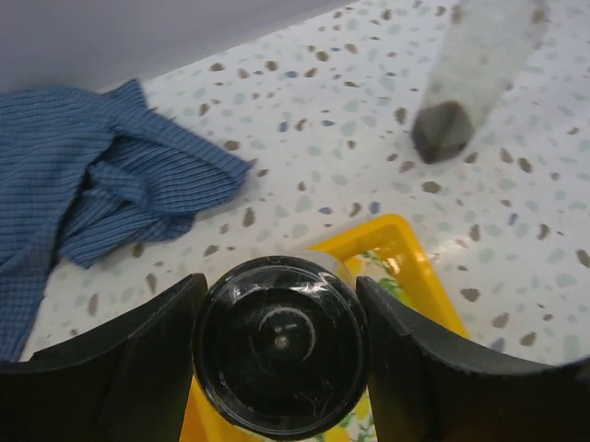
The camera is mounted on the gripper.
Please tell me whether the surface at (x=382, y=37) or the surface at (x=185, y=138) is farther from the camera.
the surface at (x=382, y=37)
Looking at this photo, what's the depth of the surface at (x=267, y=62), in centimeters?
49.6 centimetres
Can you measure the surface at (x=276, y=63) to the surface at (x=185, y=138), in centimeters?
17.5 centimetres
